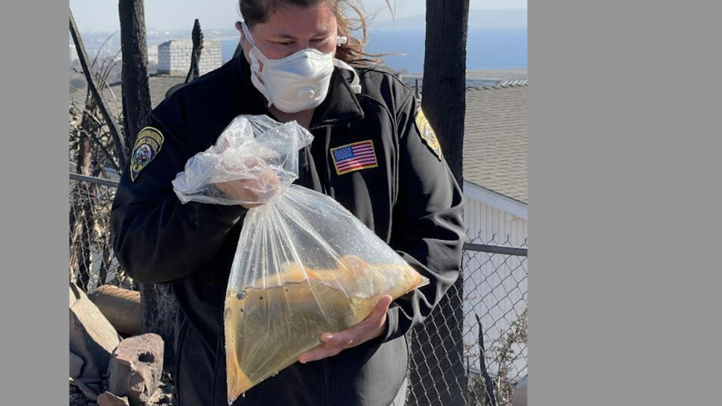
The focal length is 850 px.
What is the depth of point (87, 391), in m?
4.363
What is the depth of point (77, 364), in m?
4.492
